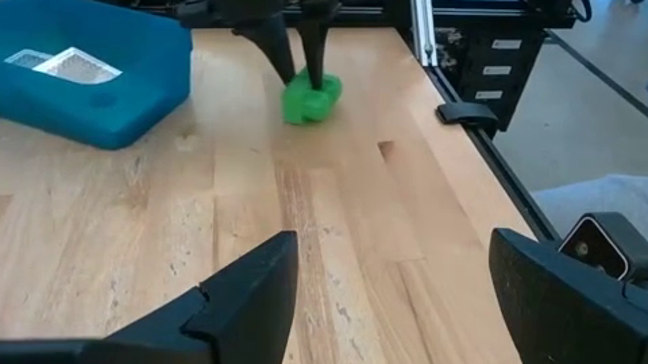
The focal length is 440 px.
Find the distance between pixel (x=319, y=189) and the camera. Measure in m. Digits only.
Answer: 0.345
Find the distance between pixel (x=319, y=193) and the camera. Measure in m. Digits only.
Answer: 0.341
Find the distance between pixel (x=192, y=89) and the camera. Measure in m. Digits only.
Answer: 0.440
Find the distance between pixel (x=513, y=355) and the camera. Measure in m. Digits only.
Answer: 0.248
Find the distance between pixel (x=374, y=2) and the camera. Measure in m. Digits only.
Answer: 0.593
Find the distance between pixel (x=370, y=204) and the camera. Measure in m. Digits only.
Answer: 0.334
